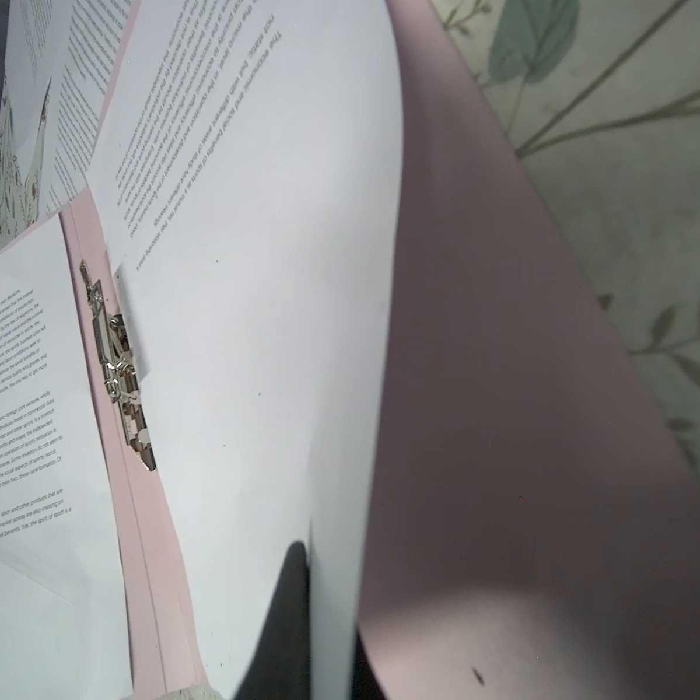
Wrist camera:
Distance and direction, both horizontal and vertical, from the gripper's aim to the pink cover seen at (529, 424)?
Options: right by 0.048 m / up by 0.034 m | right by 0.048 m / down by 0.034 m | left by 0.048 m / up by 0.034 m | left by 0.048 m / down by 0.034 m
right by 0.048 m / up by 0.034 m

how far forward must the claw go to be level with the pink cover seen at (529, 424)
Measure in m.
0.006 m.

